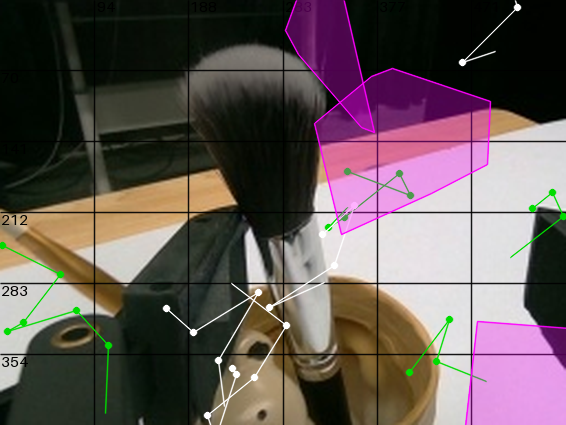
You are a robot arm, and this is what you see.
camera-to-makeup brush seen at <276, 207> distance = 4 inches
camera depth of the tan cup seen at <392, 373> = 6 inches
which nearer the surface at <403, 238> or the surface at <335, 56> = The surface at <403, 238>
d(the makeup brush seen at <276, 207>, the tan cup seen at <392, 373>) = 4 inches
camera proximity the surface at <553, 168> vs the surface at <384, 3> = The surface at <553, 168>
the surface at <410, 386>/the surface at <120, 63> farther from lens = The surface at <120, 63>
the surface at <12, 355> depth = 9 inches
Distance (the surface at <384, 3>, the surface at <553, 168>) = 74 inches
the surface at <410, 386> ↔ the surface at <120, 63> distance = 61 inches
